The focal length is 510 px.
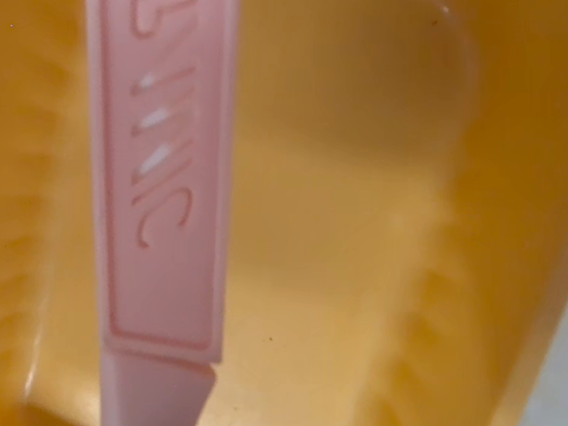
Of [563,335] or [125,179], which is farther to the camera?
[563,335]

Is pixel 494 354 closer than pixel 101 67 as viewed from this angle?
No

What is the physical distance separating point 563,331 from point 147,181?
181 millimetres

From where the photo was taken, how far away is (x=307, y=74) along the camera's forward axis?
0.647ft

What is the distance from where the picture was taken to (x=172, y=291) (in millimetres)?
78

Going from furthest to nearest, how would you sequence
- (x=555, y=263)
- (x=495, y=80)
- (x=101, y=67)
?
(x=495, y=80), (x=555, y=263), (x=101, y=67)

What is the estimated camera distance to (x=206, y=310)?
80mm

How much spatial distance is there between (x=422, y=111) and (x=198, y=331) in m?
0.142

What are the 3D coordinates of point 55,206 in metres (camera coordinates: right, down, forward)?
(-0.094, -0.003, 0.196)

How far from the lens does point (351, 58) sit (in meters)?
0.197

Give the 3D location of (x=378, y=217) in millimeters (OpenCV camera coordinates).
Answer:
(31, 2, 202)

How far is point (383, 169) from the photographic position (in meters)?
0.201

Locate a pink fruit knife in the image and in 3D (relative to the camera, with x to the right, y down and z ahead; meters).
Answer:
(160,117), at (-0.018, -0.013, 0.072)

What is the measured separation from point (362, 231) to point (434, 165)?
0.103 ft

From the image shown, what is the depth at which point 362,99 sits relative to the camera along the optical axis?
199mm

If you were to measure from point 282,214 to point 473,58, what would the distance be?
77mm

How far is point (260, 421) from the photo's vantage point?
0.206m

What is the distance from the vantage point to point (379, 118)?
7.86 inches
